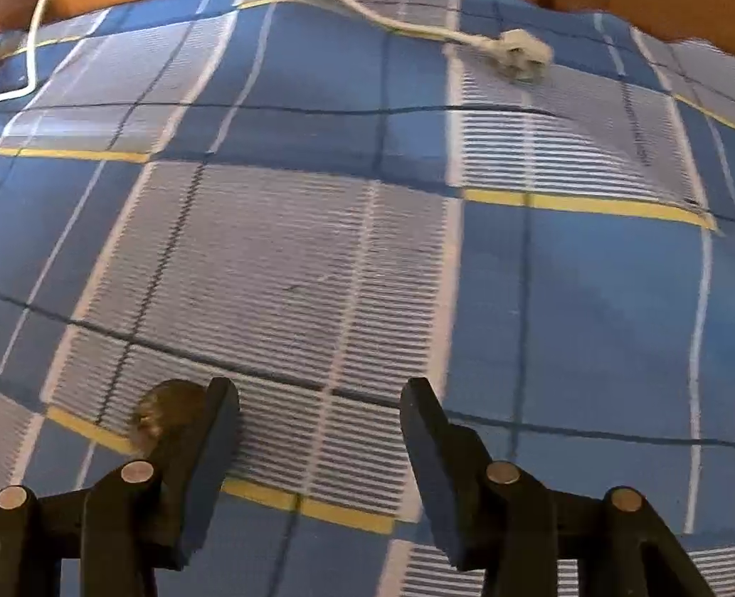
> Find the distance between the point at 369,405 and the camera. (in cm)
That's 16.8 centimetres.
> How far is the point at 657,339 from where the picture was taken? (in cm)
About 17.5 centimetres from the camera.
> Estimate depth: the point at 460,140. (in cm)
About 21.3 centimetres.
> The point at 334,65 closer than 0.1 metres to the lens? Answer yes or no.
no
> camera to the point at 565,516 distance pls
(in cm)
Roughly 7.4 centimetres.
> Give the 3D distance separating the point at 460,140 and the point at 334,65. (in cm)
Best guess: 9.5 centimetres.
